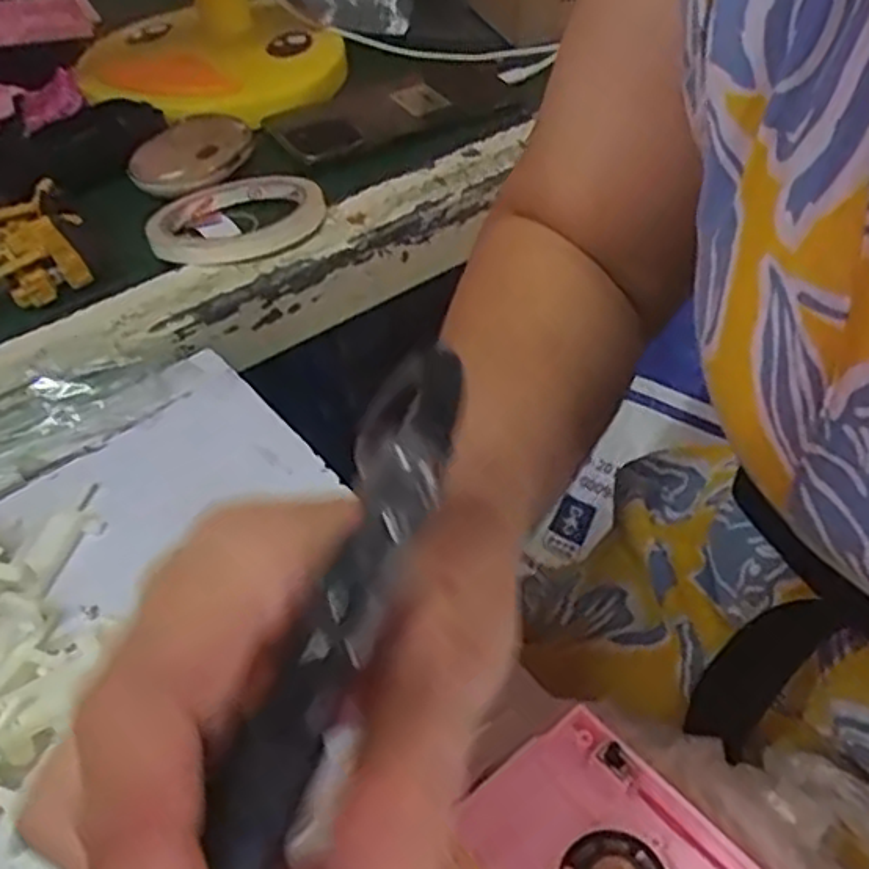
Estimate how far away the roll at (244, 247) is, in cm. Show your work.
Edges: (149, 244), (325, 199)
Actual size ≈ 10.3 cm
Apparent size = √((325 − 149)² + (244 − 199)²) = 182 px
Focal length ≈ 900 px
Distance = focal length × actual size ÷ apparent size = 900 × 10.3 ÷ 182 = 50.9 cm
